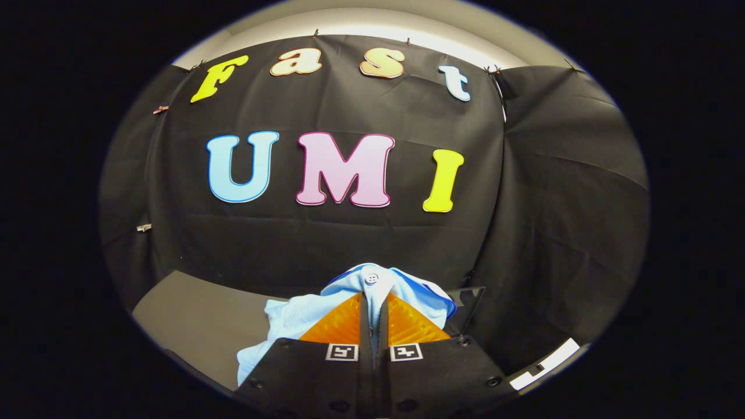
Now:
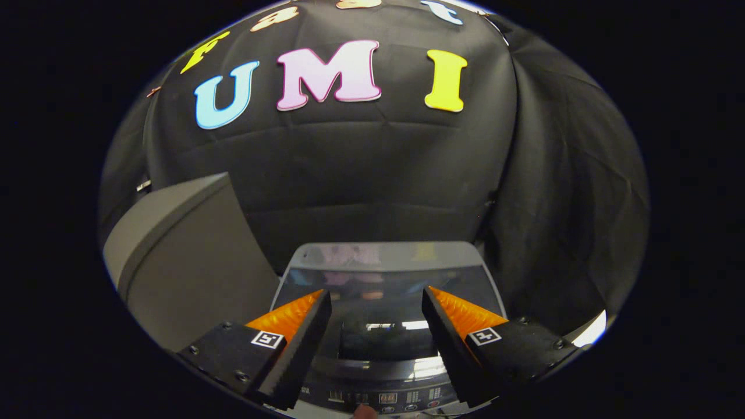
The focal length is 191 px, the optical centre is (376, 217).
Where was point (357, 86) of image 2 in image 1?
[371, 192]
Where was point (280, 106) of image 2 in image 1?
[300, 199]
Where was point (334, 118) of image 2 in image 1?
[347, 220]
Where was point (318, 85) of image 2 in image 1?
[336, 185]
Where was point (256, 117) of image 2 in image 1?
[275, 204]
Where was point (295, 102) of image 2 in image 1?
[314, 198]
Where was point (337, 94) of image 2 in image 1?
[353, 198]
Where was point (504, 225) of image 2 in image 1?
[479, 295]
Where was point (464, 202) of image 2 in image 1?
[446, 281]
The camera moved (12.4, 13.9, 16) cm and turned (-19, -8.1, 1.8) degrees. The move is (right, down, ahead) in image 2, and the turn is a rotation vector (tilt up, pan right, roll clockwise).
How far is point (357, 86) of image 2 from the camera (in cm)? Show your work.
Same point in image 1: (371, 192)
Lens distortion: too large to triangulate
Estimated depth ≈ 46.3 cm
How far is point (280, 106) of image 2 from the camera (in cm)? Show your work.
Same point in image 1: (300, 199)
Lens distortion: too large to triangulate
Estimated depth ≈ 47.0 cm
